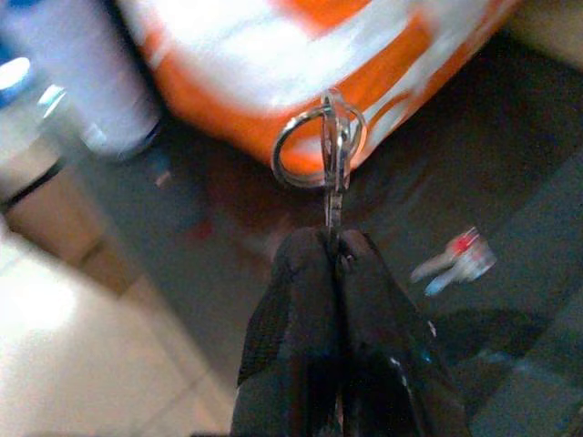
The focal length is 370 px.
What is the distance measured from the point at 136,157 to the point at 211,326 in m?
0.18

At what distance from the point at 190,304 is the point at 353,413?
239 millimetres

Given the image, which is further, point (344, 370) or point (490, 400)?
point (490, 400)

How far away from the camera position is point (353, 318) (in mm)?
63

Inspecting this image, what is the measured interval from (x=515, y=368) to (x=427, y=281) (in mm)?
75

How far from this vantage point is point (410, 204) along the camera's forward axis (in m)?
0.30

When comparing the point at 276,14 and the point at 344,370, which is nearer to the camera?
the point at 344,370

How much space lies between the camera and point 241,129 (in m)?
0.26

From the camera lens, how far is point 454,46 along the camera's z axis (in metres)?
0.27

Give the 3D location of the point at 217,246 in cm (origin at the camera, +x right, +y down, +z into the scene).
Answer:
(-6.2, 2.2, 30.2)

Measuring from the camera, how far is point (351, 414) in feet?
0.21

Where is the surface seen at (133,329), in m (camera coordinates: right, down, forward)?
(-0.363, 0.250, 0.838)

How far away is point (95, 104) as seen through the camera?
0.951 feet

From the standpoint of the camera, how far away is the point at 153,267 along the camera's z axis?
301 millimetres

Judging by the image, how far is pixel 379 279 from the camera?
7.0 cm

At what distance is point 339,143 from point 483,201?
0.789ft

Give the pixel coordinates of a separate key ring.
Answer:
(322, 146)

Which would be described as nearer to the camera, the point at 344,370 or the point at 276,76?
the point at 344,370
